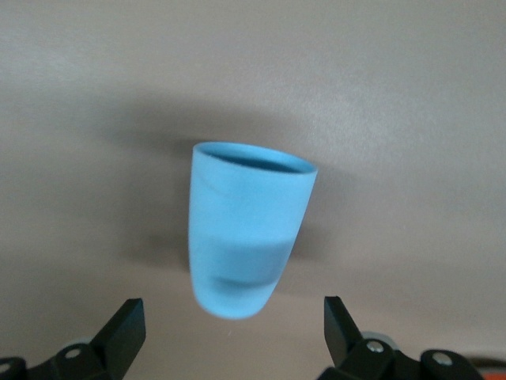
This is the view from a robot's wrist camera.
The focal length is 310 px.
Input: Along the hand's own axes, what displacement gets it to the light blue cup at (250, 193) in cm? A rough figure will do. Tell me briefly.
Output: Shift 1 centimeter right, 6 centimeters up and 1 centimeter forward.
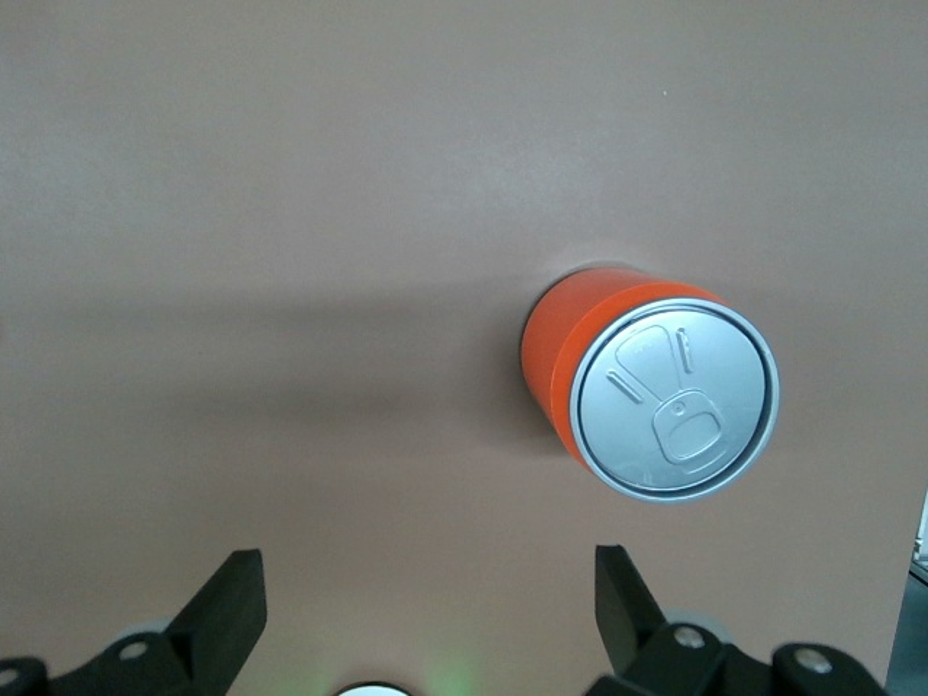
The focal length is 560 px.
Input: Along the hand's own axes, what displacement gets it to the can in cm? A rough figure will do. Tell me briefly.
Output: Shift 15 centimeters right, 1 centimeter up and 26 centimeters forward.
